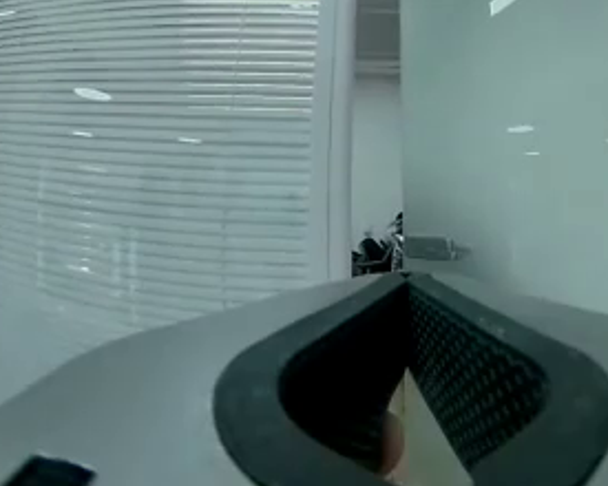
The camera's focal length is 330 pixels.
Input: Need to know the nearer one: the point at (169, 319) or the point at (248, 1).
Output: The point at (248, 1).
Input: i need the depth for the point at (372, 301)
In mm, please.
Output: 103 mm.
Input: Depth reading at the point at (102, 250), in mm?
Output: 637 mm.
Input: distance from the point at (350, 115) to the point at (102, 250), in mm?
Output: 521 mm.
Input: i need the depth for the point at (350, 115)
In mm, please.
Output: 527 mm.
